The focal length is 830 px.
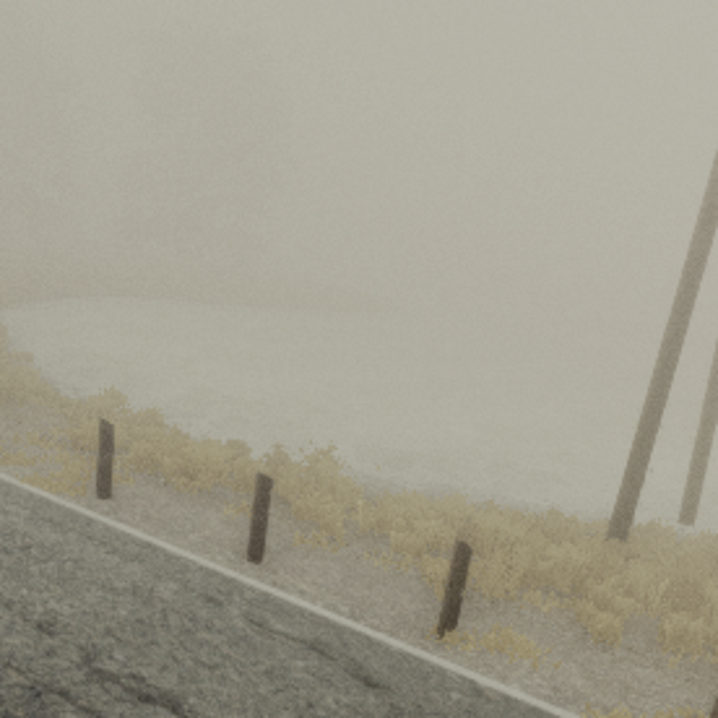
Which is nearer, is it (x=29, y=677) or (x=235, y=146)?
(x=29, y=677)

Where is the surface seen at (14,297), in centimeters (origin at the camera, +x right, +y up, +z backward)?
(-1271, 200, -3181)

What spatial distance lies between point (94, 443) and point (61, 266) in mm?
31783

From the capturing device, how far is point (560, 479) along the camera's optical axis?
1691 cm

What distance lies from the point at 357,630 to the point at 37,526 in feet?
12.4

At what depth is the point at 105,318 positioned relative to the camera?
31.4m

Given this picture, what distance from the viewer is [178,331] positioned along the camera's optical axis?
31303 millimetres

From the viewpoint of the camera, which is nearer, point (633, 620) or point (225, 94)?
point (633, 620)

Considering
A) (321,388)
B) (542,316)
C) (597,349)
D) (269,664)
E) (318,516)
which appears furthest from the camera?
(542,316)

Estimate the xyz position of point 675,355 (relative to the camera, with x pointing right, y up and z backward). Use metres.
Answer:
(4.16, -0.03, -11.25)

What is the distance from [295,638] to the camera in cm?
707

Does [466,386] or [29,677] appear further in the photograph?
[466,386]

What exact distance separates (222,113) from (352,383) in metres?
33.8

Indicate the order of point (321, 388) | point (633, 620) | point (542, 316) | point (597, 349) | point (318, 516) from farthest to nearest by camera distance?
point (542, 316), point (597, 349), point (321, 388), point (318, 516), point (633, 620)

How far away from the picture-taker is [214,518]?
1053cm

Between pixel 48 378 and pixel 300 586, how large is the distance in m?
12.1

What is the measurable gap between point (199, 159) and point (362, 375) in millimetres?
31635

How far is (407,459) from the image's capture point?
16599 mm

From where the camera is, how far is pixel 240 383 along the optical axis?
22611 mm

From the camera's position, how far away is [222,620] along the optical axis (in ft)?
23.6
